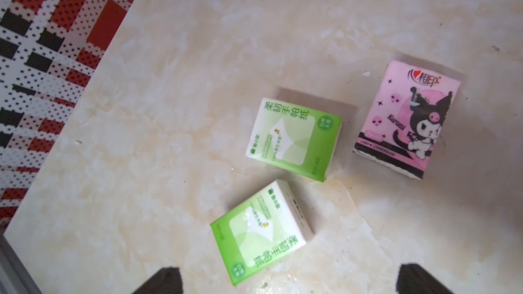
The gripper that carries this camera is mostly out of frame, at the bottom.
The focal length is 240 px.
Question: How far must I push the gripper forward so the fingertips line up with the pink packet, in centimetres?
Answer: To be level with the pink packet, the gripper must still advance 10.3 cm.

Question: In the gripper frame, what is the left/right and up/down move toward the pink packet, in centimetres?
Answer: Lining the jaws up with the pink packet requires a translation of 8.9 cm right and 3.1 cm up.

